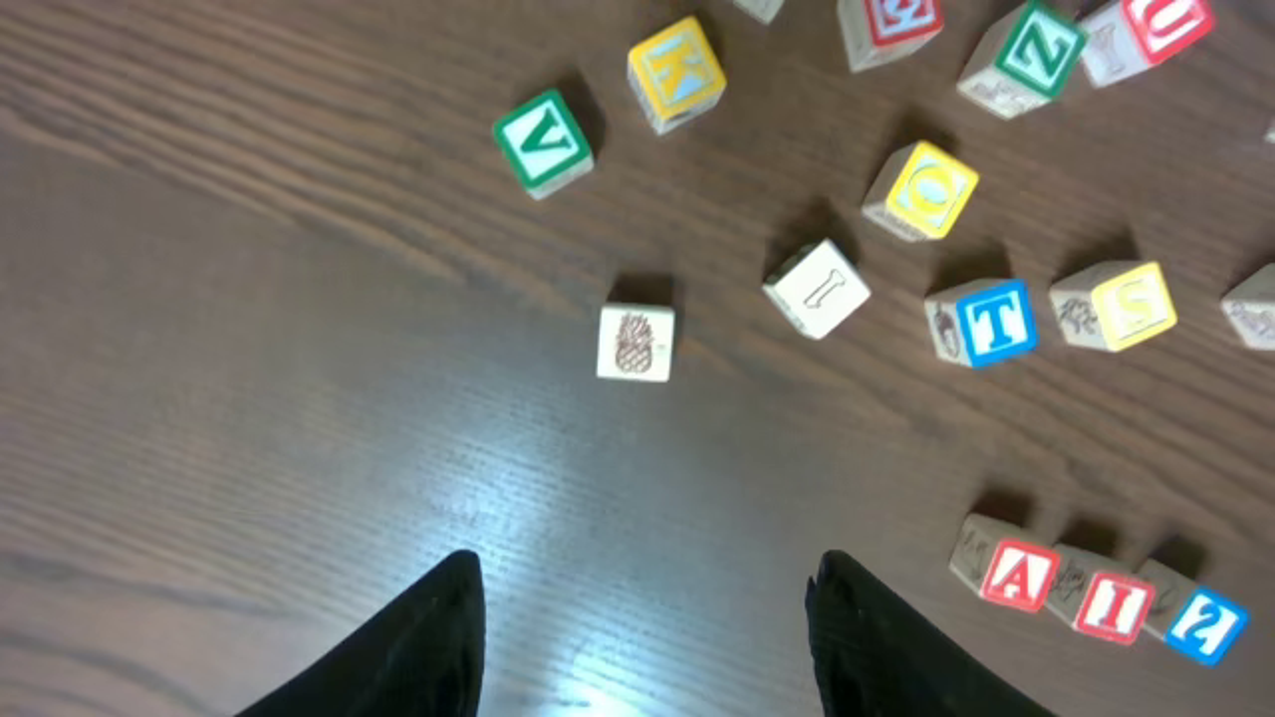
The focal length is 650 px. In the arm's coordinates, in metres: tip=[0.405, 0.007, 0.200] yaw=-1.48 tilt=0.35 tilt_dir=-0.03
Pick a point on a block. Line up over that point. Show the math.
Block: at (674, 70)
Going straight down, the gripper lands at: (619, 383)
Error right in the image ≈ 0.021 m
Error up in the image ≈ 0.130 m
Image right, in the arm's axes = (cos(yaw), sin(yaw)) = (cos(-1.48), sin(-1.48)) = (0.091, -0.996)
Image up, in the arm's axes = (-sin(yaw), cos(yaw)) = (0.996, 0.091)
Move = error right · image right + error up · image up = 0.021 · (0.091, -0.996) + 0.130 · (0.996, 0.091) = (0.131, -0.009) m
Target = tip + move = (0.405, 0.007) + (0.131, -0.009) = (0.536, -0.002) m
Distance to move = √(0.131² + (-0.009)²) = 0.131 m
Lined up before moving (within 0.02 m)? 0.131 ≥ 0.02, so no
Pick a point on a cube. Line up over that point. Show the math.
Cube: at (1024, 60)
Going straight down, the gripper lands at: (619, 383)
Error right in the image ≈ 0.161 m
Error up in the image ≈ 0.137 m
Image right, in the arm's axes = (cos(yaw), sin(yaw)) = (cos(-1.48), sin(-1.48)) = (0.091, -0.996)
Image up, in the arm's axes = (-sin(yaw), cos(yaw)) = (0.996, 0.091)
Move = error right · image right + error up · image up = 0.161 · (0.091, -0.996) + 0.137 · (0.996, 0.091) = (0.151, -0.148) m
Target = tip + move = (0.405, 0.007) + (0.151, -0.148) = (0.556, -0.141) m
Distance to move = √(0.151² + (-0.148)²) = 0.211 m
Lined up before moving (within 0.02 m)? 0.211 ≥ 0.02, so no
